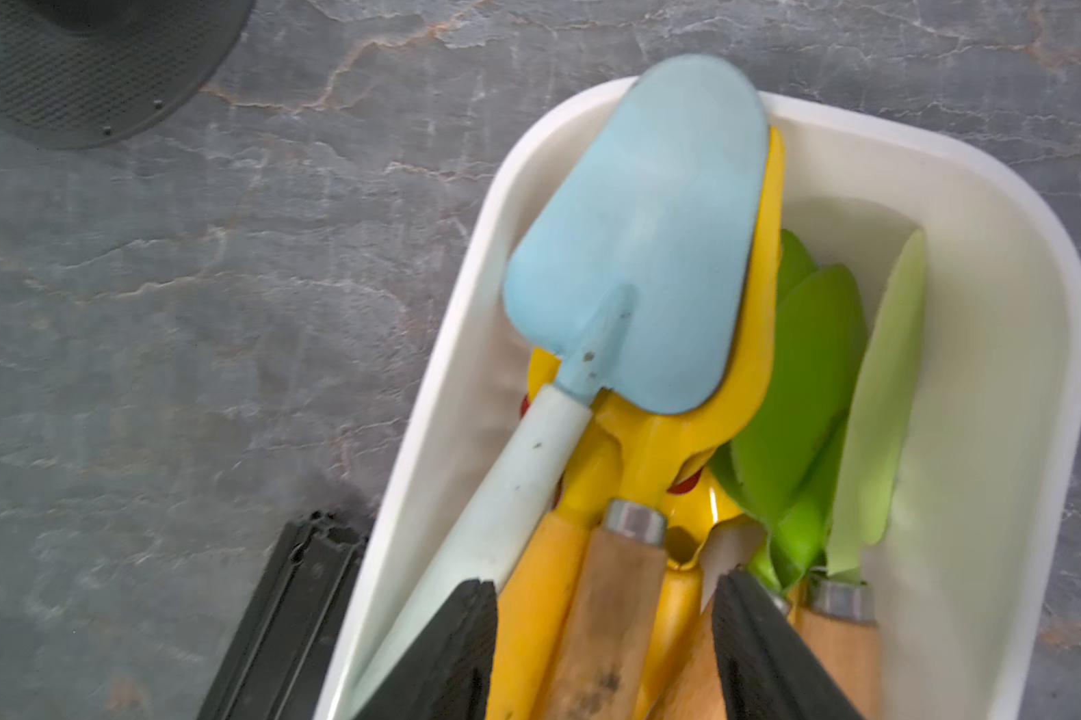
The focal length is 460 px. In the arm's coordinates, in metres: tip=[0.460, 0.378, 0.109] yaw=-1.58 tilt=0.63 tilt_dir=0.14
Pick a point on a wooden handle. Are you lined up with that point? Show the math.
Wooden handle: pixel (597, 638)
Going straight down, the gripper lands at: (616, 578)
Gap right in the picture ≈ -0.005 m
Gap up in the picture ≈ -0.012 m
Picture right, in the arm's axes = (cos(yaw), sin(yaw)) = (cos(-1.58), sin(-1.58)) = (-0.009, -1.000)
Picture up, in the arm's axes = (-sin(yaw), cos(yaw)) = (1.000, -0.009)
Move = gap right × picture right + gap up × picture up = -0.005 × (-0.009, -1.000) + (-0.012) × (1.000, -0.009) = (-0.012, 0.005) m
Goal = tip + move = (0.460, 0.378) + (-0.012, 0.005) = (0.448, 0.383) m
Distance to move = √((-0.012)² + 0.005²) = 0.013 m
Lined up (within 0.02 m)? 0.013 < 0.02, so yes
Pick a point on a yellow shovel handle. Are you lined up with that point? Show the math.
Yellow shovel handle: pixel (536, 631)
Going straight down, the gripper lands at: (616, 578)
Gap right in the picture ≈ -0.022 m
Gap up in the picture ≈ -0.014 m
Picture right, in the arm's axes = (cos(yaw), sin(yaw)) = (cos(-1.58), sin(-1.58)) = (-0.009, -1.000)
Picture up, in the arm's axes = (-sin(yaw), cos(yaw)) = (1.000, -0.009)
Move = gap right × picture right + gap up × picture up = -0.022 × (-0.009, -1.000) + (-0.014) × (1.000, -0.009) = (-0.014, 0.022) m
Goal = tip + move = (0.460, 0.378) + (-0.014, 0.022) = (0.446, 0.400) m
Distance to move = √((-0.014)² + 0.022²) = 0.026 m
Lined up (within 0.02 m)? 0.026 ≥ 0.02, so no
